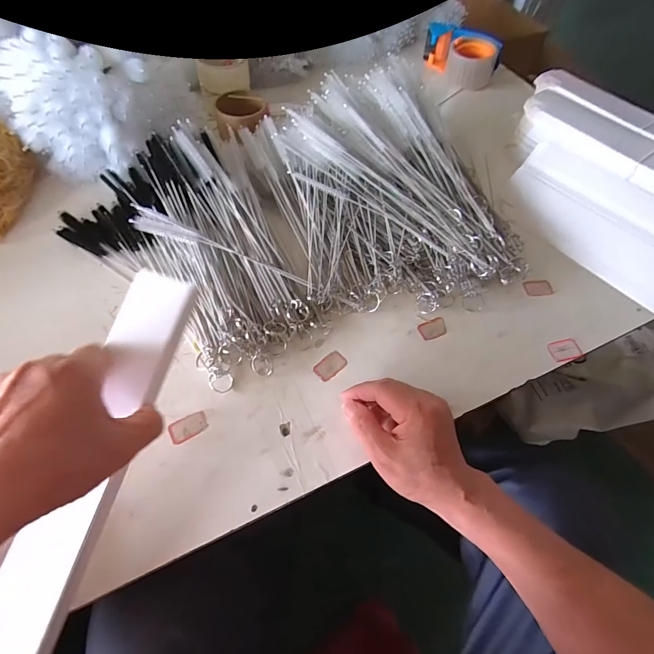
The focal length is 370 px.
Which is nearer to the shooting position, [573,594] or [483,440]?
[573,594]

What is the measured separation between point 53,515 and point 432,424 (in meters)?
0.291

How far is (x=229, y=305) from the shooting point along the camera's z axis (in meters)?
0.413

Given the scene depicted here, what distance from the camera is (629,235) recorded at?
1.514 feet

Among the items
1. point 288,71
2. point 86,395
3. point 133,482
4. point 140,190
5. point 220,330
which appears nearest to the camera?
point 86,395

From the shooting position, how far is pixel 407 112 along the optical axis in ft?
1.618

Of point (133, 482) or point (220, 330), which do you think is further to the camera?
point (220, 330)

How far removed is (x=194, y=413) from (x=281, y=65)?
619 mm

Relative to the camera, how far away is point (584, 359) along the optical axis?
795 millimetres

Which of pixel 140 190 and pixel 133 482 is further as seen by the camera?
pixel 140 190

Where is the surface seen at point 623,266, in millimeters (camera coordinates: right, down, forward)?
(383, -79, 476)

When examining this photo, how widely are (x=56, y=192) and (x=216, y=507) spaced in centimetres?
47.7

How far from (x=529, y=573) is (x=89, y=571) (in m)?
0.342

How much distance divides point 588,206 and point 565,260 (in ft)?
0.267

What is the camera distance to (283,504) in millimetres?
337

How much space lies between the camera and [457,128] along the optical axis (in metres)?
0.633

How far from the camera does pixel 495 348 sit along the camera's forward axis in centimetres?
42.8

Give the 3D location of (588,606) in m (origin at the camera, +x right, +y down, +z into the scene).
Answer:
(0.188, 0.200, 0.264)

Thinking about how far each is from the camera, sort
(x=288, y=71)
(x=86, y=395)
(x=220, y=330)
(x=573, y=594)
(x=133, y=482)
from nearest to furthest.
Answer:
(x=86, y=395)
(x=573, y=594)
(x=133, y=482)
(x=220, y=330)
(x=288, y=71)

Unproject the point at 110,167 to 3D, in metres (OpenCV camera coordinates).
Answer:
(-0.294, -0.217, 0.501)

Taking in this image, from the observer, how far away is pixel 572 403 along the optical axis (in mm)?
864

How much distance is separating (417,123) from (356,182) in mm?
115

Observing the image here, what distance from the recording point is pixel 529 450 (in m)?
1.201
